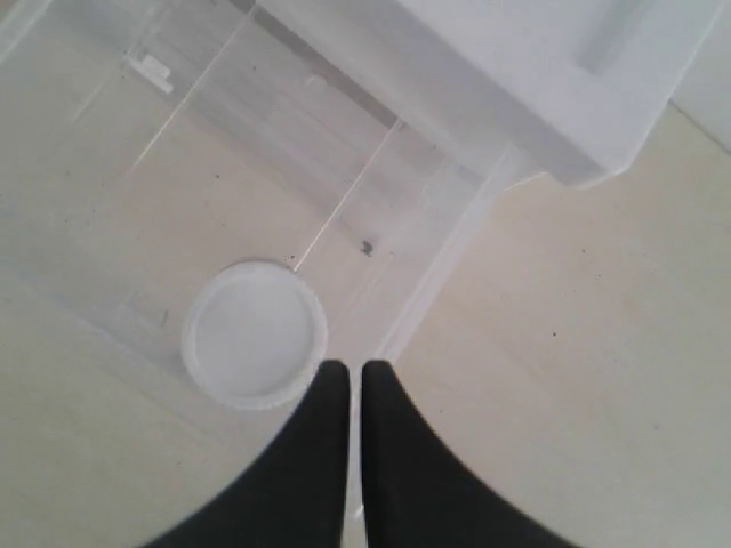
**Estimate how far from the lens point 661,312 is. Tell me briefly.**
Along the camera's viewing axis, point 661,312 is 416mm out.

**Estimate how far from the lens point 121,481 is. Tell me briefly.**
Along the camera's viewing axis, point 121,481 is 321mm out.

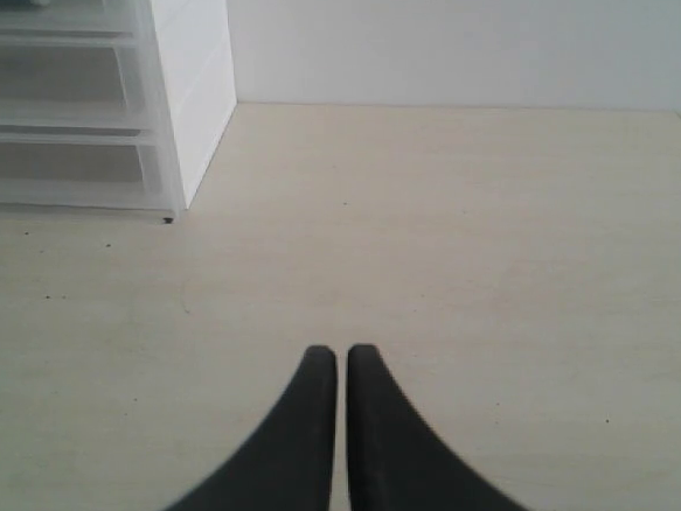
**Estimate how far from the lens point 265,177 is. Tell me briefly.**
Along the camera's viewing axis, point 265,177 is 529mm out.

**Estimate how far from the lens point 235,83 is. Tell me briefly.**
Along the camera's viewing axis, point 235,83 is 648mm out.

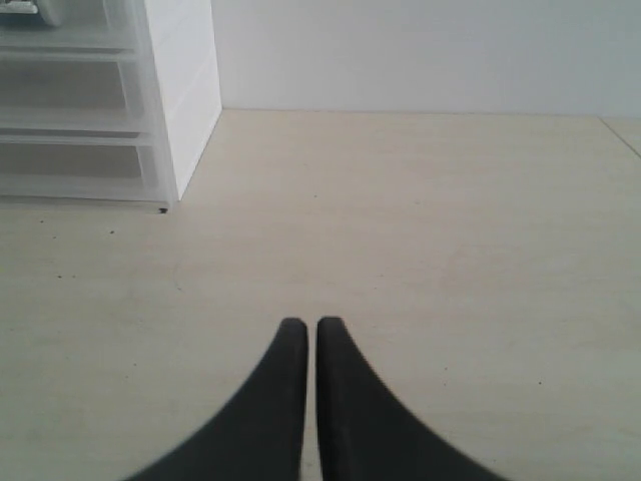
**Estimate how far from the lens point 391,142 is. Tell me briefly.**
Along the camera's viewing axis, point 391,142 is 597mm out.

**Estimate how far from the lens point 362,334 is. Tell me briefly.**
Along the camera's viewing axis, point 362,334 is 348mm out.

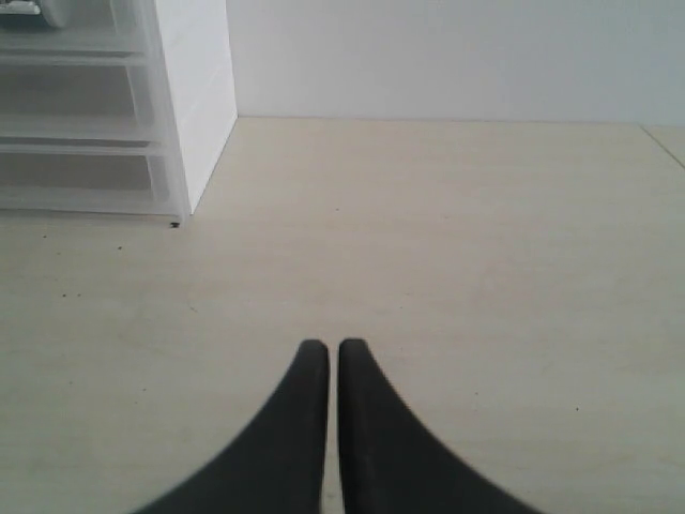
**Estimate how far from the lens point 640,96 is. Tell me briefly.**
Along the camera's viewing axis, point 640,96 is 637mm out.

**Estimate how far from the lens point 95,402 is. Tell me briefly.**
Along the camera's viewing axis, point 95,402 is 318mm out.

